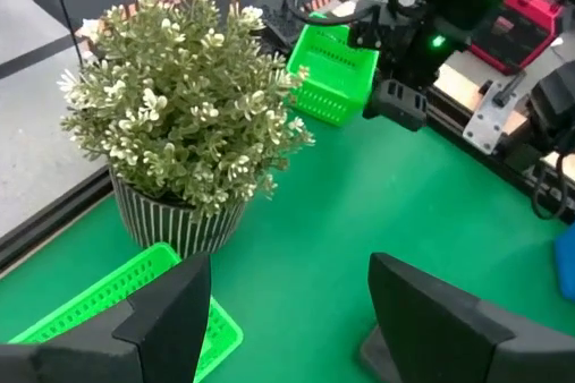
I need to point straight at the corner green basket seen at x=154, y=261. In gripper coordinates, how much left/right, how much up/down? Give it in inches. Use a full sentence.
The alignment correction needed for the corner green basket seen at x=154, y=261 in the tool frame is 4.1 inches to the left and 4.1 inches down.
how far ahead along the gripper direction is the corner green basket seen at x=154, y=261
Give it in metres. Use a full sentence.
Only counting the approach direction, the corner green basket seen at x=154, y=261 is forward of the fingertip plane by 0.200 metres.
